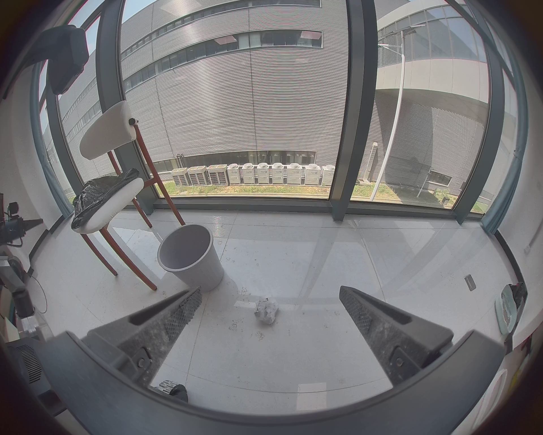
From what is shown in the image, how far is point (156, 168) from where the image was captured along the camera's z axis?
0.94 meters

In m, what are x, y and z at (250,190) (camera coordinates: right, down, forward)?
(-0.138, -0.195, 1.012)

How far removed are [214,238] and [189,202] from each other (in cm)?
42.9

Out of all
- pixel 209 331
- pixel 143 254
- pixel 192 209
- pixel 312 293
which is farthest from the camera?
pixel 192 209

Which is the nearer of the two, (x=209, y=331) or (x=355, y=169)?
(x=209, y=331)

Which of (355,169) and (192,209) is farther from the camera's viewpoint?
(192,209)

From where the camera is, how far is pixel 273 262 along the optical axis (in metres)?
0.71

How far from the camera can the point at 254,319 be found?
0.51 m

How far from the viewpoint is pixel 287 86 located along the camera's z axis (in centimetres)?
59.7

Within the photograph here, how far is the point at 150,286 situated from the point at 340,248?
997 millimetres

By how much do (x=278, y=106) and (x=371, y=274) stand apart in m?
0.99

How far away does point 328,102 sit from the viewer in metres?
0.62

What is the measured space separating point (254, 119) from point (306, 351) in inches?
43.16

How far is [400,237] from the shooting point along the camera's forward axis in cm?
77.7

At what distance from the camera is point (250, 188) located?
100.6 centimetres

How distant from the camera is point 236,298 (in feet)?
1.89

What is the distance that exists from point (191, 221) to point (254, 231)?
47.4 cm

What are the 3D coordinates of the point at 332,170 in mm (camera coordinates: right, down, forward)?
(396, -301, 874)

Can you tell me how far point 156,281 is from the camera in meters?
0.61

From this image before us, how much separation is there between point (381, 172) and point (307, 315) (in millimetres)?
976

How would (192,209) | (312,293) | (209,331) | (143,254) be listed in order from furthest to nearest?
1. (192,209)
2. (143,254)
3. (312,293)
4. (209,331)

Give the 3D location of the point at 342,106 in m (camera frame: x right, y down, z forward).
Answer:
(0.389, -0.598, 0.626)
